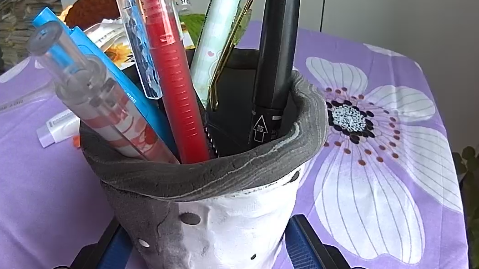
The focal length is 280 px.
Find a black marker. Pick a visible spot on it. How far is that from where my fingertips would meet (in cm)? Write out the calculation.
Where the fingertips would meet: pixel (211, 222), depth ≈ 12.9 cm
Black marker: pixel (271, 89), depth ≈ 8.6 cm
Ahead = object depth - fingertip depth = 8.6 - 12.9 = -4.3 cm
Right of the fingertips ≈ 1.8 cm
Down from the fingertips ≈ -5.4 cm
Straight-line distance = √(ahead² + right² + down²) = √((-4.3)² + 1.8² + (-5.4)²) = 7.1 cm
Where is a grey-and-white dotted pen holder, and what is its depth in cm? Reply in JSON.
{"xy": [205, 227], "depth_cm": 7.4}
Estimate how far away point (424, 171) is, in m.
0.173
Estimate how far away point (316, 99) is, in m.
0.077
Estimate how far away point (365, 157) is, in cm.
18.9
